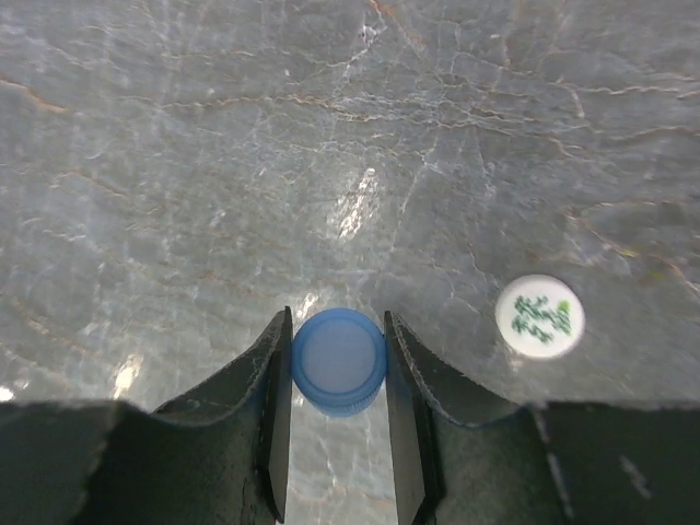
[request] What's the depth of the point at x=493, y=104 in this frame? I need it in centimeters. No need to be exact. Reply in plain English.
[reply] The point at x=493, y=104 sits 16 cm from the camera.
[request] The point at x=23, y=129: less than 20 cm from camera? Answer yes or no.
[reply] no
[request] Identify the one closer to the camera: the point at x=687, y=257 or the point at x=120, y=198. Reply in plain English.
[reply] The point at x=687, y=257 and the point at x=120, y=198 differ in depth, and the closer of them is the point at x=687, y=257.
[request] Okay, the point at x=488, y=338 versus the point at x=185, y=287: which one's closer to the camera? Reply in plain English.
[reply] Looking at the point at x=488, y=338 and the point at x=185, y=287, what sits nearer the lens is the point at x=488, y=338.
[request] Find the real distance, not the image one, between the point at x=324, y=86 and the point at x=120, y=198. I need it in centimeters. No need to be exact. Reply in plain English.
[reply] The point at x=120, y=198 lies at a distance from the point at x=324, y=86 of about 12 cm.
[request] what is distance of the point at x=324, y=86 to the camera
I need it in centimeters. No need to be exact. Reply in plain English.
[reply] The range from the camera to the point at x=324, y=86 is 18 cm.
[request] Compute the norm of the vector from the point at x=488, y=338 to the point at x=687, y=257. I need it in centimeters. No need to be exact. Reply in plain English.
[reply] The direct distance between the point at x=488, y=338 and the point at x=687, y=257 works out to 7 cm.
